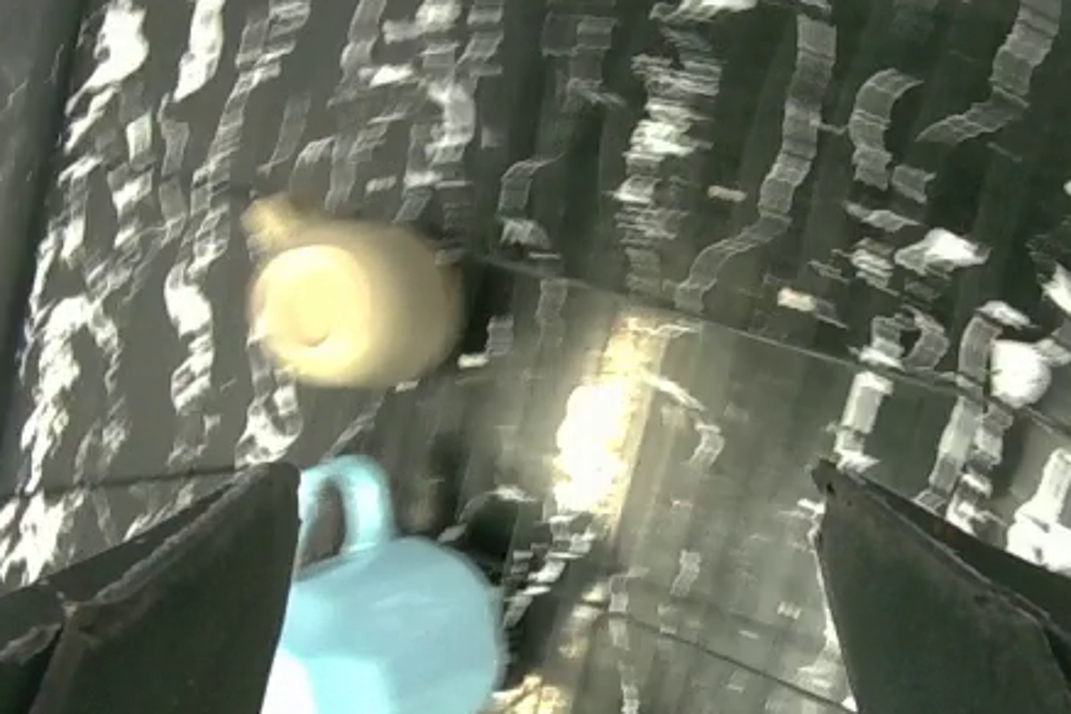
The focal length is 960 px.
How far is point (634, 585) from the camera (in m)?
0.38
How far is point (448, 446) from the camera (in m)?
0.41
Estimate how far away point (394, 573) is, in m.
0.35
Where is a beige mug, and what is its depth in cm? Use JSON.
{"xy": [353, 297], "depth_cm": 33.7}
